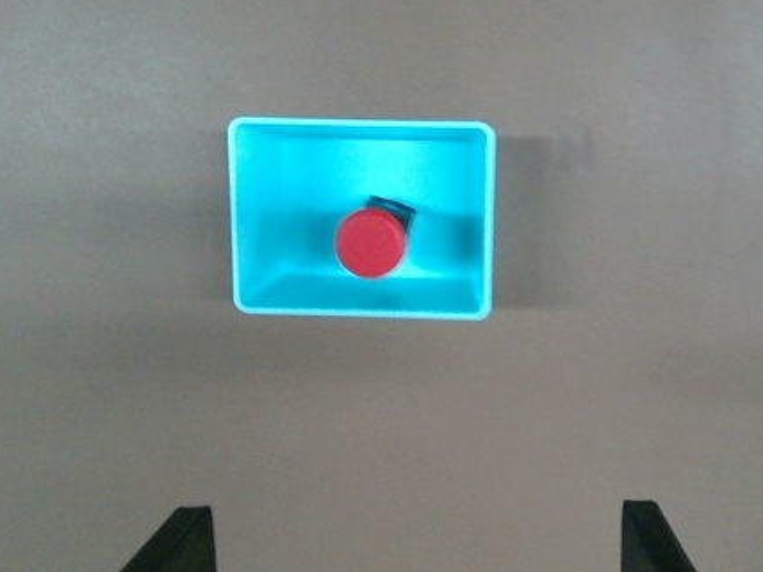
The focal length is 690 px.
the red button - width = 37 millimetres
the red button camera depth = 370 millimetres
